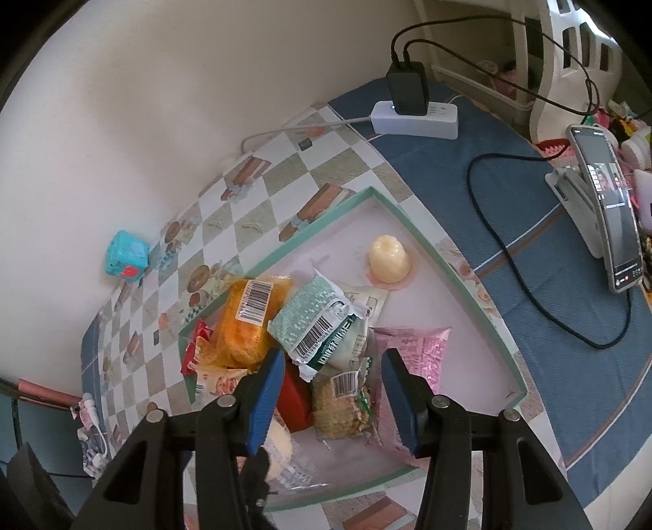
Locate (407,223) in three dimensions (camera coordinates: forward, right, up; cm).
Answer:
(21.2, 6.9, 5.7)

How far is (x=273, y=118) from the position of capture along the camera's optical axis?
371 mm

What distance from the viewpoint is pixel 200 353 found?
0.226 meters

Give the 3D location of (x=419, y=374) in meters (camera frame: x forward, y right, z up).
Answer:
(0.151, 0.059, -0.057)

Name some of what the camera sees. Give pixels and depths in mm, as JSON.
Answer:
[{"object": "white power strip", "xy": [416, 120], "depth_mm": 250}, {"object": "black charger", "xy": [408, 88], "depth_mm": 210}, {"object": "cream jelly cup", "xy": [389, 261], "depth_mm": 193}, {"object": "pale green packet", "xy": [322, 322], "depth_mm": 182}, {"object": "crumbly biscuit packet", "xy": [342, 404], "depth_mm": 162}, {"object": "pink packet", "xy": [412, 351], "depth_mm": 160}]

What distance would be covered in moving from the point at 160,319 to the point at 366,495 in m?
0.392

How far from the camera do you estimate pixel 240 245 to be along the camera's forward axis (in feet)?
1.051

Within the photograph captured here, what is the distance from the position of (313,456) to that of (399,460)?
79 millimetres

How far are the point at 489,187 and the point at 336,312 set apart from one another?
0.208m

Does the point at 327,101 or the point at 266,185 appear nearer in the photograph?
the point at 266,185

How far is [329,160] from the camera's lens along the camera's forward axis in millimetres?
310

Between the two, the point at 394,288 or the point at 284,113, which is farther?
the point at 284,113

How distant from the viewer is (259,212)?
327 mm

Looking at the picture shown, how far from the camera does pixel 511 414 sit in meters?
0.060

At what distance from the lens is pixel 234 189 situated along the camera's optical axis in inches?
14.80

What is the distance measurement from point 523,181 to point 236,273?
36.6 centimetres

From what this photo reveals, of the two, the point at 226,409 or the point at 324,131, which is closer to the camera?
the point at 226,409

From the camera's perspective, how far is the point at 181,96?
265 millimetres
